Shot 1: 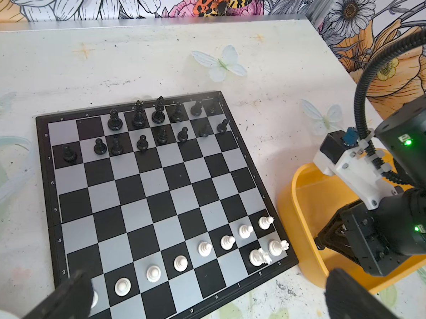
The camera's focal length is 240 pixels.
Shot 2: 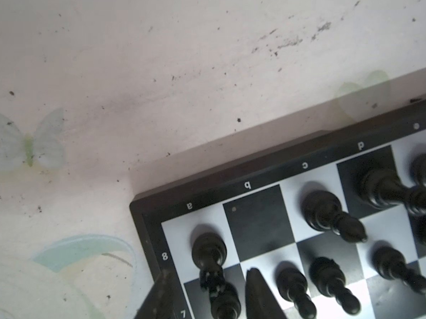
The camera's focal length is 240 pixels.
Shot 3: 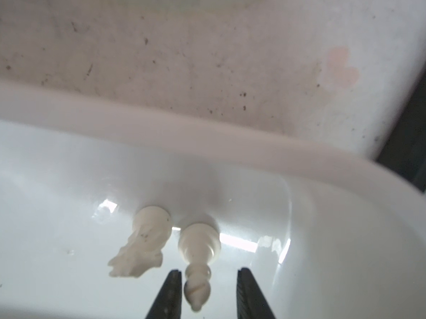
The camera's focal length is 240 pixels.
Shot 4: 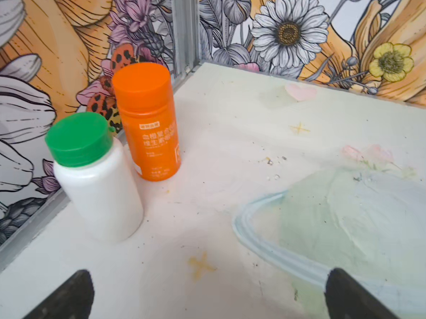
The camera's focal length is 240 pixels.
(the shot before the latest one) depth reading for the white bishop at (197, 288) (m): 0.09
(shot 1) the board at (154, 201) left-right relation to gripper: left
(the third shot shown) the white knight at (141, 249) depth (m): 0.09
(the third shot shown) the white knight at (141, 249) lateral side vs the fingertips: left
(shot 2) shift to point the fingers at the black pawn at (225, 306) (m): right 0.01, then down 0.04
